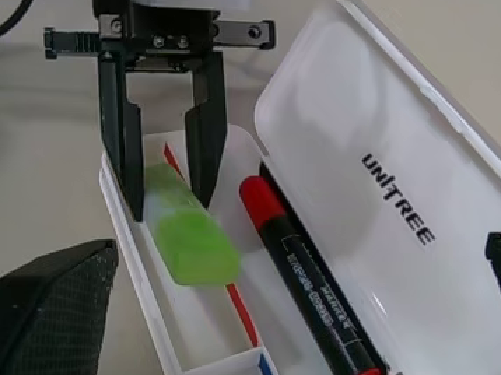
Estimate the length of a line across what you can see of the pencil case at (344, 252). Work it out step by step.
Real span ~ 15.8 cm
Opposite edges: (164, 373), (494, 153)
Span in the image = sqrt((494 - 164)**2 + (373 - 153)**2) = 397 px
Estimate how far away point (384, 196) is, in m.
0.249
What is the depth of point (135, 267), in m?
0.259
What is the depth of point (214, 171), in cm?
26.4
